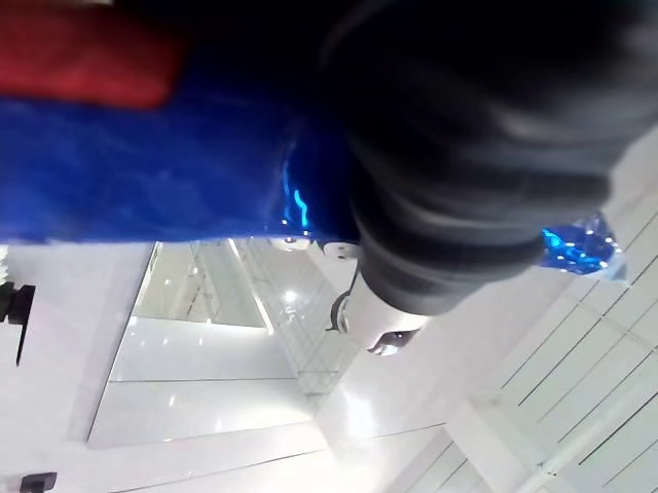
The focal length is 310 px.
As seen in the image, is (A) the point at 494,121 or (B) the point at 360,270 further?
(B) the point at 360,270

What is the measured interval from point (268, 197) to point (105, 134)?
0.099 feet

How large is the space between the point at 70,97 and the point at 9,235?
36mm

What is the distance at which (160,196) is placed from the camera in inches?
2.51

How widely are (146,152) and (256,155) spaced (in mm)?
20

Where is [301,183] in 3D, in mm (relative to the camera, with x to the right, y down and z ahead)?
(-8, -16, 68)

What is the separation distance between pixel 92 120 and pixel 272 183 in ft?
0.105

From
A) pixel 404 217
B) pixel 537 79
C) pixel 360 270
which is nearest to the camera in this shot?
pixel 537 79

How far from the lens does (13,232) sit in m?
0.061

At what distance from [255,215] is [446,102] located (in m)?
0.045

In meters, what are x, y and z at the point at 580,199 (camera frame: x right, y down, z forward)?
(0.043, -0.010, 0.055)

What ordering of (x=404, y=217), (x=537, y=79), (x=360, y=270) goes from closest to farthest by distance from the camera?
(x=537, y=79)
(x=404, y=217)
(x=360, y=270)

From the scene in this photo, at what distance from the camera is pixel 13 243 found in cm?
6.5

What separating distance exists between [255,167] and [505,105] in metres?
0.046

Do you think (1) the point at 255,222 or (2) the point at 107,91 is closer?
(2) the point at 107,91

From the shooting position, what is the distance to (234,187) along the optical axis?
0.066 m

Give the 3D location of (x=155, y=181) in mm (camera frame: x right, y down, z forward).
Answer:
(-36, -15, 61)

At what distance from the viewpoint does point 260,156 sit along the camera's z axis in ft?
0.209

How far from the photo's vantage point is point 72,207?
6.0 centimetres

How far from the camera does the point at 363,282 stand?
0.283 ft

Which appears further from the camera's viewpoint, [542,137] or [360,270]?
[360,270]

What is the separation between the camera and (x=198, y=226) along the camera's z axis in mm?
70

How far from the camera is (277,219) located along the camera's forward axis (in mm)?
72
